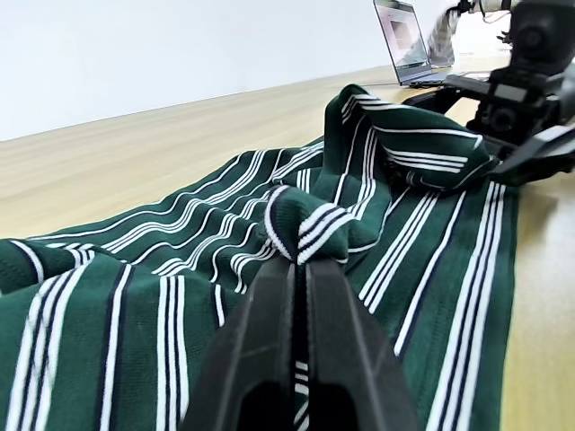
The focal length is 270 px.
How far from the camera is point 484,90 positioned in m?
0.213

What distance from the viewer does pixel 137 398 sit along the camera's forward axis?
94 millimetres

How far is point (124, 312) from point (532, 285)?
0.611ft

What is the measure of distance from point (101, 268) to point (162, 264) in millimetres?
42

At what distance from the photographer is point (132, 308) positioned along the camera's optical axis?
11.0 cm

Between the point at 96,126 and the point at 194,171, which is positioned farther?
the point at 96,126

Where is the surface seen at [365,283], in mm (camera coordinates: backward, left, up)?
(-135, -35, -25)

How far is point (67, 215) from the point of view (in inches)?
9.55

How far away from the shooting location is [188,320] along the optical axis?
0.106 m

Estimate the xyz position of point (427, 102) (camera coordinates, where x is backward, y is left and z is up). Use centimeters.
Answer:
(-23.3, -11.4, 11.1)

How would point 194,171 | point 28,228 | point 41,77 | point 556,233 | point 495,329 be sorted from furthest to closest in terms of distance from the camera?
point 41,77 > point 194,171 > point 28,228 > point 556,233 > point 495,329

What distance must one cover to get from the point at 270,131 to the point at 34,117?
1.550ft

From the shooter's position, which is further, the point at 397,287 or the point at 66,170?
the point at 66,170

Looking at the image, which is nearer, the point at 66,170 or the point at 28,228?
the point at 28,228

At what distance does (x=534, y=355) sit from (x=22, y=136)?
0.775 metres

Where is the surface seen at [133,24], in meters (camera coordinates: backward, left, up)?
(-0.575, 0.341, 0.443)

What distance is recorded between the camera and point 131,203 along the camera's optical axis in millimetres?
253

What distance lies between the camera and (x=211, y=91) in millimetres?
761

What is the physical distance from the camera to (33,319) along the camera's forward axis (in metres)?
0.099

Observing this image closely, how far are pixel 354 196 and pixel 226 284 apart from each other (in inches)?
4.32

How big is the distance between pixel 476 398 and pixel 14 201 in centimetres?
40.6

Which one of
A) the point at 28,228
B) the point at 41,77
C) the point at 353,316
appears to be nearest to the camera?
the point at 353,316

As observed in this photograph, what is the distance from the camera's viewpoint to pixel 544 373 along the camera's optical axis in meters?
0.099
